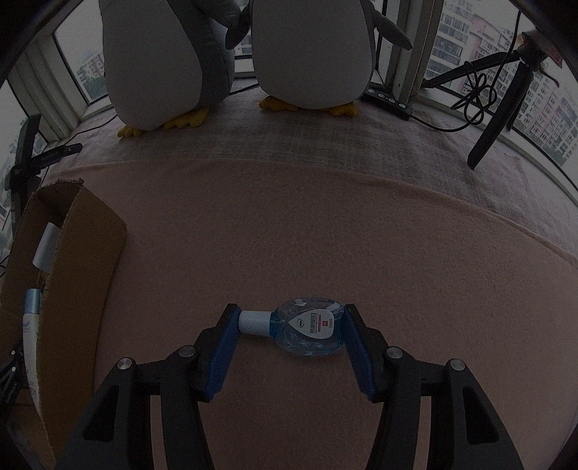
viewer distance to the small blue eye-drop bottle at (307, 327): 10 cm
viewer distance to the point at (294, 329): 10 cm
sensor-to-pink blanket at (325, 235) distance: 16 cm
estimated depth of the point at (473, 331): 12 cm
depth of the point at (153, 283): 14 cm
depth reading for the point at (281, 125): 20 cm
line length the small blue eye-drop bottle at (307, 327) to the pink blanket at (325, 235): 7 cm
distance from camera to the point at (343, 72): 15 cm
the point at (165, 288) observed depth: 14 cm
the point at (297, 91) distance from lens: 17 cm
